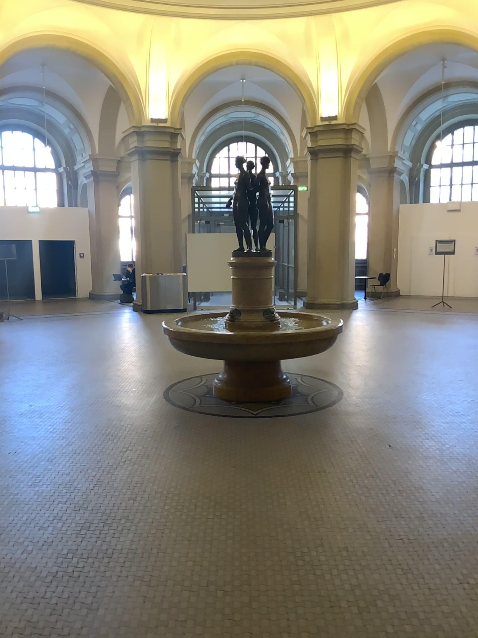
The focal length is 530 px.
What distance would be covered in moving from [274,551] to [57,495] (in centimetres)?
147

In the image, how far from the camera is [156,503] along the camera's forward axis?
3246mm

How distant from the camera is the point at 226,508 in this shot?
10.4ft

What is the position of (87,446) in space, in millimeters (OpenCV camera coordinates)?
(-1199, 1065, 4195)

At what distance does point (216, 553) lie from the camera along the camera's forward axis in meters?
2.71

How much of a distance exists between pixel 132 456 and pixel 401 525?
2.00 m

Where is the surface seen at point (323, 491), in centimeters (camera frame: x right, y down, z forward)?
(55, 115, 341)

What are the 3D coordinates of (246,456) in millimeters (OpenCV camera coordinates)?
(65, 1091, 4000)

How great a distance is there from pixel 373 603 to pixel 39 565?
160 cm

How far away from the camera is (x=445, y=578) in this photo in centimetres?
250

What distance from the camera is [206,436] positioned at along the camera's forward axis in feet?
14.5

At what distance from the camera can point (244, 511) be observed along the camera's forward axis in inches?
124

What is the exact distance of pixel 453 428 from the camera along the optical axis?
447cm

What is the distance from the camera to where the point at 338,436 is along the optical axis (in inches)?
173

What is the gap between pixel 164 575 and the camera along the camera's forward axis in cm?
253
